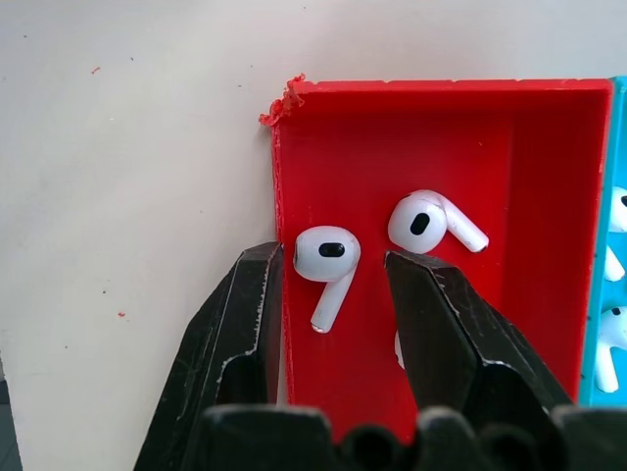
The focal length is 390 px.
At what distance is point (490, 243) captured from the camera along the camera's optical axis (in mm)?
113

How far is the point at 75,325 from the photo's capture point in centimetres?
10.7

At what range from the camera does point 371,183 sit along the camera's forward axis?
0.346ft

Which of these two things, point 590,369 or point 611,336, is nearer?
point 590,369

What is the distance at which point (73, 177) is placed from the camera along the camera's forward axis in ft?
0.33

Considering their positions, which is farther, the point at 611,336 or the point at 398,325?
the point at 611,336

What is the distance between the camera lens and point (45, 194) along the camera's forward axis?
10.0 centimetres

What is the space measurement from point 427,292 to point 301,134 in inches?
2.00

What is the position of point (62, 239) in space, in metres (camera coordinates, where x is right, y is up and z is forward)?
(-0.065, -0.002, 0.102)

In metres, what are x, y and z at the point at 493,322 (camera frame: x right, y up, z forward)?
(0.032, -0.015, 0.066)

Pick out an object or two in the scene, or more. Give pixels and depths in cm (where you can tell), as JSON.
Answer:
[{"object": "red tray", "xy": [441, 129]}, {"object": "earbuds", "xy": [327, 256], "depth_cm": 9.6}]

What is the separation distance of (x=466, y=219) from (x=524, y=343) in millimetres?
49

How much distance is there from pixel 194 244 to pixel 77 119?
43 mm

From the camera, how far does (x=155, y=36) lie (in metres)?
0.10

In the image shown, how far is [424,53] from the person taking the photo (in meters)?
0.11

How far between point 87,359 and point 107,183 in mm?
50

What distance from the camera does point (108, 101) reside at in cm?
9.8
